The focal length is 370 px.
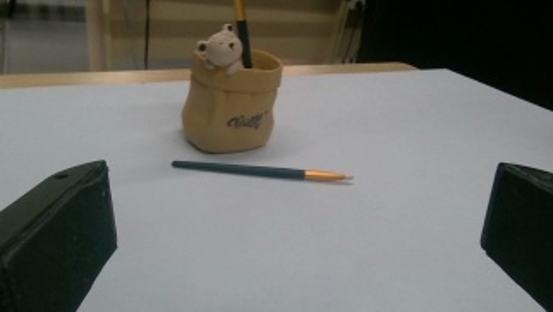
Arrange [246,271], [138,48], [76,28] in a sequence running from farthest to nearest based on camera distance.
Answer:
[76,28], [138,48], [246,271]

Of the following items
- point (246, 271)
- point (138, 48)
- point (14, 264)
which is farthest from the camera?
point (138, 48)

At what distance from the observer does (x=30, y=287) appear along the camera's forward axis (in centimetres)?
5.8

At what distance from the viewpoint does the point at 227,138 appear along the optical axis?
317 millimetres

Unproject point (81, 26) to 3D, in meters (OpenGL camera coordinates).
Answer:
(-1.664, 1.107, -3.129)

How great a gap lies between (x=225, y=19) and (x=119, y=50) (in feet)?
1.603

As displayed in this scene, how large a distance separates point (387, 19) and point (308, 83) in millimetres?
1202

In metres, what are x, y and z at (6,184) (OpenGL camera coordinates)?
(-0.187, -0.019, -0.246)

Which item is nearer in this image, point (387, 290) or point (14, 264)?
point (14, 264)

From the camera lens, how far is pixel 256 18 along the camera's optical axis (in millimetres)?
1774

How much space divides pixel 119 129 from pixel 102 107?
0.053 metres

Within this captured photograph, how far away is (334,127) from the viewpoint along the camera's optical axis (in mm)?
425

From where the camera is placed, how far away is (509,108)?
589 mm

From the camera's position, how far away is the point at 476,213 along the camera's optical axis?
32.0 cm

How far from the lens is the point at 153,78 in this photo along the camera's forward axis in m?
0.521

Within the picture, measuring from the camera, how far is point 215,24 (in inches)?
66.56

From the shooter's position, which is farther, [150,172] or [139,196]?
[150,172]

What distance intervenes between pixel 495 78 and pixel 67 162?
51.45 inches

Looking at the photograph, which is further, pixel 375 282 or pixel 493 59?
pixel 493 59

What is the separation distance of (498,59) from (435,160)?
1.025m

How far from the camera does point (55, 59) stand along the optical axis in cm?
240.1

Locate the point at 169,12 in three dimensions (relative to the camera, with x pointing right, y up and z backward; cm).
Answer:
(-45.3, 60.3, -156.6)

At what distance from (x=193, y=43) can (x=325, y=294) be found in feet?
5.368
